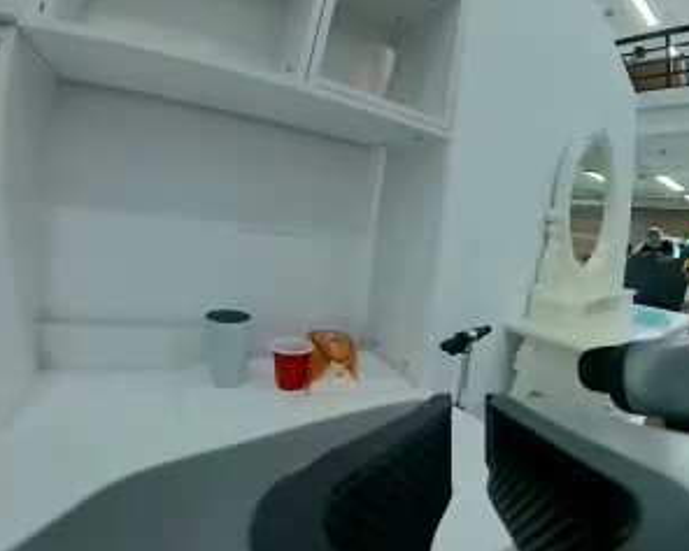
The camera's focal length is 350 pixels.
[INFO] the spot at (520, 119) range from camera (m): 1.03
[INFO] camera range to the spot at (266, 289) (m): 0.79
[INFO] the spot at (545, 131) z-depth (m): 1.11
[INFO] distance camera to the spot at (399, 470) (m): 0.09
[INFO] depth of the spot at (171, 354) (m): 0.72
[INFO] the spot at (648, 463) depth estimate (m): 0.05
